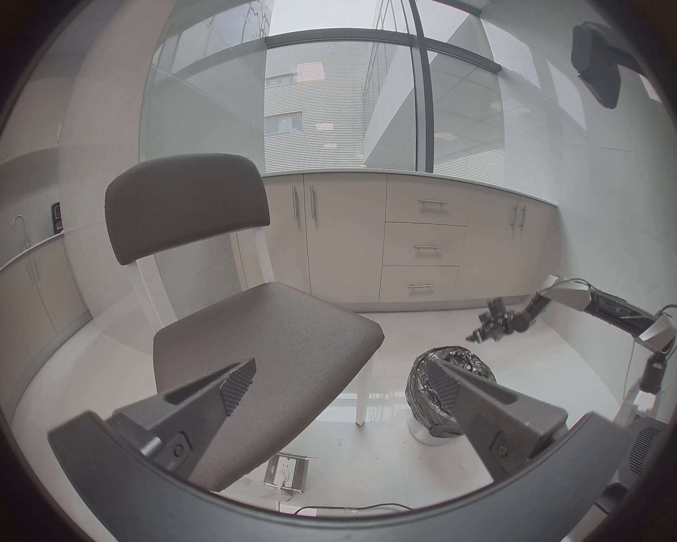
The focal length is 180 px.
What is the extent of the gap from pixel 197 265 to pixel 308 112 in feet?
4.018

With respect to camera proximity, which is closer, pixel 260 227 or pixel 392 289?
pixel 260 227

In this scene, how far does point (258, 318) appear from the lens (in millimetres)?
351

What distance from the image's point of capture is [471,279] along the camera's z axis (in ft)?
3.046

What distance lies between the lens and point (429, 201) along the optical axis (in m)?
0.767

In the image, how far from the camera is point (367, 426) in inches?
19.39

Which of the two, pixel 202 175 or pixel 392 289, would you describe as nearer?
pixel 202 175

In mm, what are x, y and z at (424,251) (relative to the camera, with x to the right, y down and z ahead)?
(439, -101, 875)

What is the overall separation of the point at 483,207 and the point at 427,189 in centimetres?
34.7

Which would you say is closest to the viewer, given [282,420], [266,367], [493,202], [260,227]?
[282,420]

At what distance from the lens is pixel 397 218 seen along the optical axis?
0.816m

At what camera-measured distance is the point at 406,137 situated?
109.9 cm

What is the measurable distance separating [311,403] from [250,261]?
33.97 inches

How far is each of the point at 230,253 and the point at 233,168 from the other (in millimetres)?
600

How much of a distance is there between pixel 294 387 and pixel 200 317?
29.4 cm

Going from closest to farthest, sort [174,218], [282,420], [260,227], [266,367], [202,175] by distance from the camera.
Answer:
[282,420]
[266,367]
[174,218]
[202,175]
[260,227]

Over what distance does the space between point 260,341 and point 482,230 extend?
1.100 m

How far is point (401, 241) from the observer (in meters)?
0.861

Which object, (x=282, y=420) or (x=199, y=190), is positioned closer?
(x=282, y=420)

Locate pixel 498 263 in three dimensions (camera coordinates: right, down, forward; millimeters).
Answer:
(963, -49, 877)

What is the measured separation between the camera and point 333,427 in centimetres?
49.1

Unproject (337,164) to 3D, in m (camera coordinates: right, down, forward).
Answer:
(-0.003, -0.769, 1.194)

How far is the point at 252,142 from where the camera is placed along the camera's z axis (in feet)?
3.179
